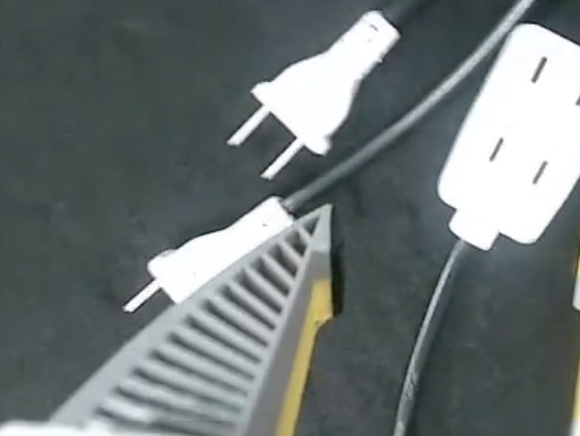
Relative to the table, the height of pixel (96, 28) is 0 inches.
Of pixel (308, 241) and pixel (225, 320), pixel (308, 241) is lower.
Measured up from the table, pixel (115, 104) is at 0 inches.
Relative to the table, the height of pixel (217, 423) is 4 inches.
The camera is 7 inches above the table.
